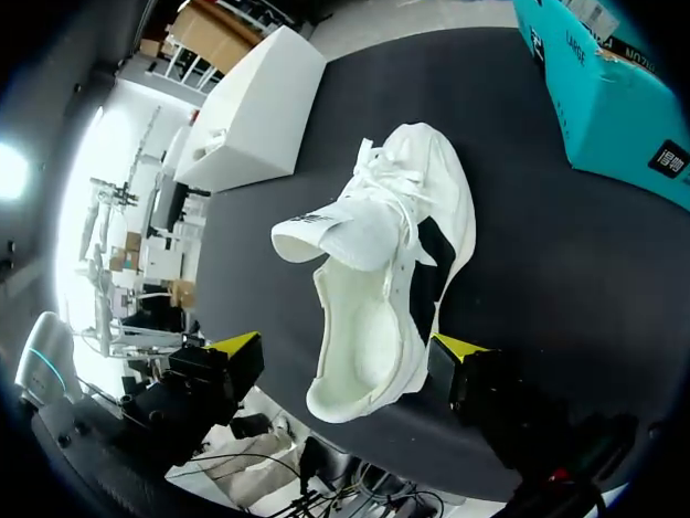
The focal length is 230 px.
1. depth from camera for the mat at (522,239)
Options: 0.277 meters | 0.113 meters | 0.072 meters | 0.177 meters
0.177 meters
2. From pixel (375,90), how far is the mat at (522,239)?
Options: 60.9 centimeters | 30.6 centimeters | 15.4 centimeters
30.6 centimeters
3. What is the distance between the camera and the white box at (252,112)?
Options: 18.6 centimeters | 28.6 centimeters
28.6 centimeters
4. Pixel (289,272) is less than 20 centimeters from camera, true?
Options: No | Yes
No
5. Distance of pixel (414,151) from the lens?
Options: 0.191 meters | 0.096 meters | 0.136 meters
0.191 meters
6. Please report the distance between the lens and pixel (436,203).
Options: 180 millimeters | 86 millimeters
180 millimeters
